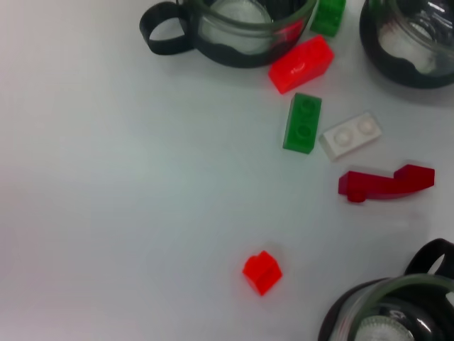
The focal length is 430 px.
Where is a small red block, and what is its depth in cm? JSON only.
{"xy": [262, 271], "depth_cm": 21.8}
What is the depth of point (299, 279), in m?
0.229
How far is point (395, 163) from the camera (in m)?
0.256
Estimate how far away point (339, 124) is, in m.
0.257
